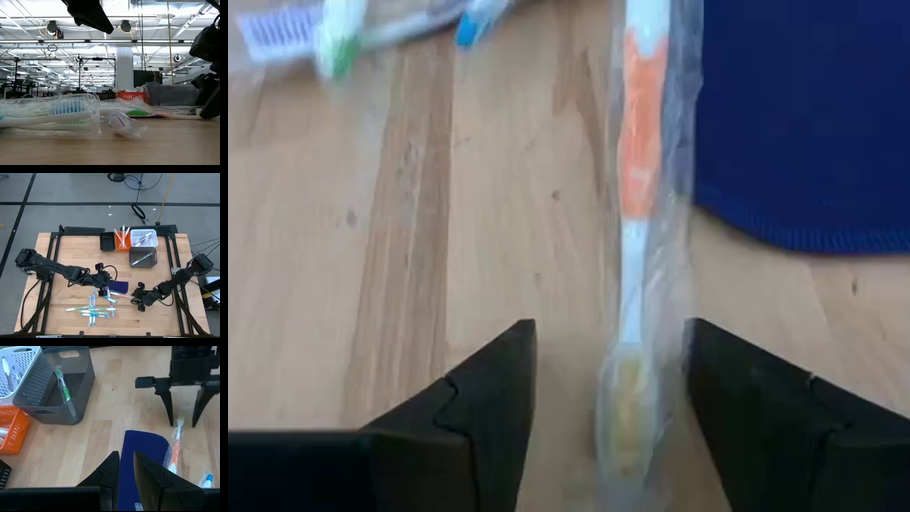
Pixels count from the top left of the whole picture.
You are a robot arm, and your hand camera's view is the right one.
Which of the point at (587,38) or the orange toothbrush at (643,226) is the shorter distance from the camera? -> the orange toothbrush at (643,226)
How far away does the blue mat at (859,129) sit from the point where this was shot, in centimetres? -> 12.3cm
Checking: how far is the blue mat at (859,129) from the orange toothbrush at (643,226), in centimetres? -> 6.5cm
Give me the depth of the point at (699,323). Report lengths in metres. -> 0.103m
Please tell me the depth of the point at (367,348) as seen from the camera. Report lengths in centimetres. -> 11.4cm
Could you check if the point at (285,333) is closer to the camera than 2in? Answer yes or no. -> no
